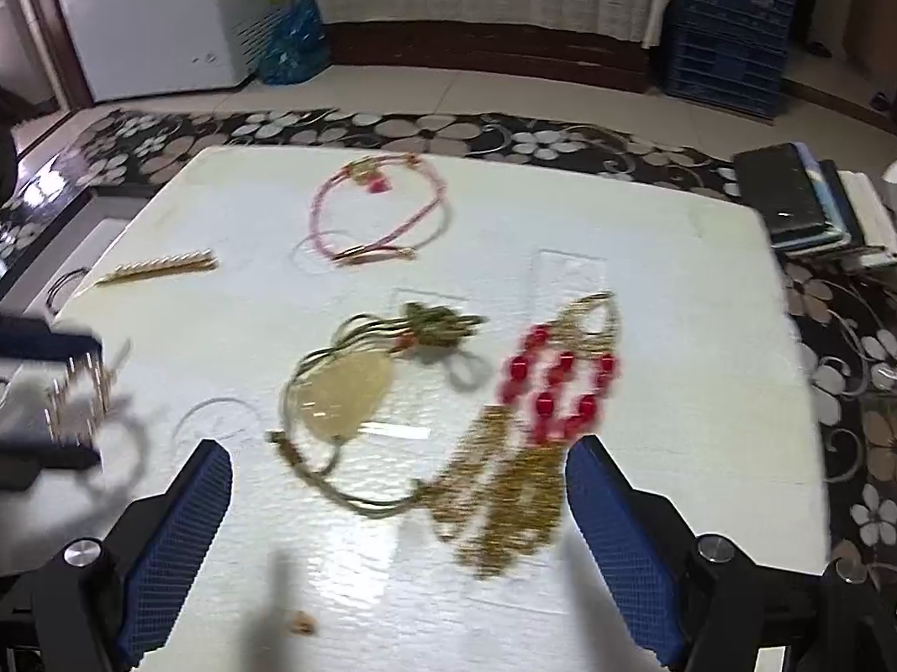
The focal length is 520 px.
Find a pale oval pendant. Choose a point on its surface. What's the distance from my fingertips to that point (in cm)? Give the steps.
Where the fingertips would meet: pixel (397, 458), depth ≈ 12.9 cm
Pale oval pendant: pixel (342, 395), depth ≈ 17.0 cm
Ahead = object depth - fingertip depth = 17.0 - 12.9 = 4.1 cm
Right of the fingertips ≈ -1.8 cm
Down from the fingertips ≈ -1.0 cm
Straight-line distance = √(ahead² + right² + down²) = √(4.1² + (-1.8)² + (-1.0)²) = 4.6 cm
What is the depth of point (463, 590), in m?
0.13
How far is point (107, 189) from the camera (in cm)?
41.9
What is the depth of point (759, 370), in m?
0.16
